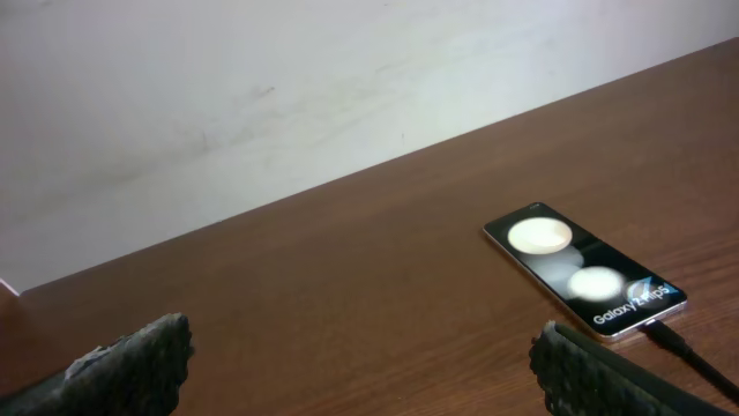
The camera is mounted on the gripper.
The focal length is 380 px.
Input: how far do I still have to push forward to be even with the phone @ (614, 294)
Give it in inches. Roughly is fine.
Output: 6 in
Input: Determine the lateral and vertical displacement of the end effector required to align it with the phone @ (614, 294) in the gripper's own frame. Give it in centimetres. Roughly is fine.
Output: 18 cm to the right, 11 cm down
